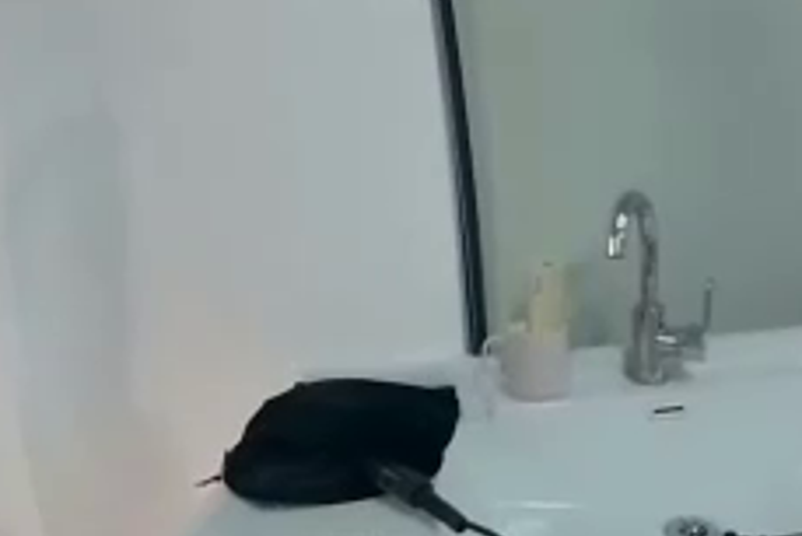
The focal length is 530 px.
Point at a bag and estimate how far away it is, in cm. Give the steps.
Location: (313, 443)
Opposite edges: (243, 441), (450, 441)
Apparent span = 450 - 243 = 207 px
Actual span: about 20.3 cm
Depth = focal length * actual span / apparent span = 530 * 20.3 / 207 = 52.0 cm
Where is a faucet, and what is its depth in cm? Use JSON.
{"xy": [656, 348], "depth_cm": 63.1}
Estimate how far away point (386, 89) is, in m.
0.76
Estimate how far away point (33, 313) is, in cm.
96.2
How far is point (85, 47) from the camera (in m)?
0.89
